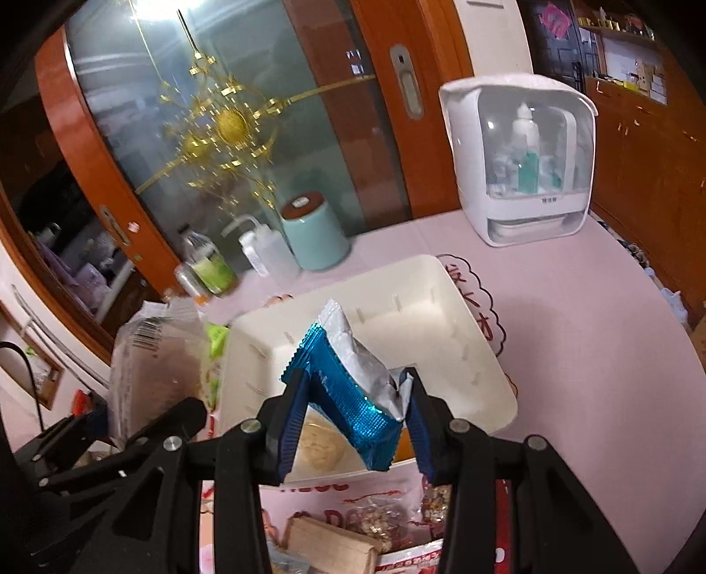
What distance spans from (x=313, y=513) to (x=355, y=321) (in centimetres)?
27.9

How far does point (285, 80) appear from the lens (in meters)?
0.36

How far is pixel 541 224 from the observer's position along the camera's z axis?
0.38 metres

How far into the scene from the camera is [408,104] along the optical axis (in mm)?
400

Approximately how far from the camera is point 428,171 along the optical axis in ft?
1.65

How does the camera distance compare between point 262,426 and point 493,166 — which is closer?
point 262,426

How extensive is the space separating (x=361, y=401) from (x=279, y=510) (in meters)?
0.28

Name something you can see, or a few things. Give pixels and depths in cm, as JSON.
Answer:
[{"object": "pale round snack", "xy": [319, 446], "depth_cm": 25.9}, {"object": "blue foil packet", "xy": [349, 388], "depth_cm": 10.5}, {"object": "boxy white cabinet", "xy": [520, 159], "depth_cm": 32.3}, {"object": "white plastic bin", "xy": [463, 318], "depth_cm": 28.9}]

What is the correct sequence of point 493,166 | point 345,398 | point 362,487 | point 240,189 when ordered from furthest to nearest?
point 240,189 → point 493,166 → point 362,487 → point 345,398

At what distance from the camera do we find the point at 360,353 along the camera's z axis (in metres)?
0.11

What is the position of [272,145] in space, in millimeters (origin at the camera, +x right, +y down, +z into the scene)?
(-161, -314, 451)

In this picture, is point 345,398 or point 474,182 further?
point 474,182

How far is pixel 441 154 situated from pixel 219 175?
0.47 metres

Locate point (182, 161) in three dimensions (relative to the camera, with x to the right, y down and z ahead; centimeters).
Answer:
(-37.3, -31.0, 43.9)

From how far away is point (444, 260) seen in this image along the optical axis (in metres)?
0.45

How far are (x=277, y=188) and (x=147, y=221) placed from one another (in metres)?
0.35

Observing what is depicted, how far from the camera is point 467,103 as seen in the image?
0.893 feet

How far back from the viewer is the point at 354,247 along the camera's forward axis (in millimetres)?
555
